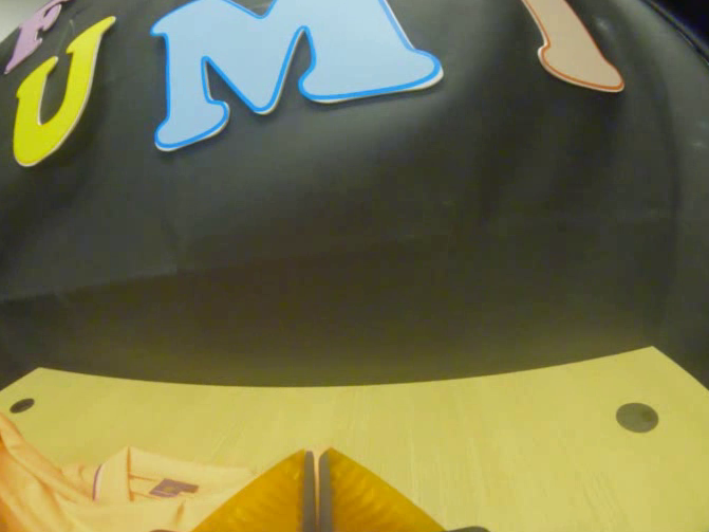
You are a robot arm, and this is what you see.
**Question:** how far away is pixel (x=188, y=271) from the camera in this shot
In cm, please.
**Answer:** 38.1 centimetres

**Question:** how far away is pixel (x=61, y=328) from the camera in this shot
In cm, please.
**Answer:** 42.5 centimetres

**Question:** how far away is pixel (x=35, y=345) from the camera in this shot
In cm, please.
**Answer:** 44.4 centimetres

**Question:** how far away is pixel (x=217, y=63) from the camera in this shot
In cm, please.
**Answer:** 33.9 centimetres

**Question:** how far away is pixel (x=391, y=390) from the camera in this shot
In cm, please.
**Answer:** 36.3 centimetres

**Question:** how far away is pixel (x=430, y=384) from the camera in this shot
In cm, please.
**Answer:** 36.8 centimetres

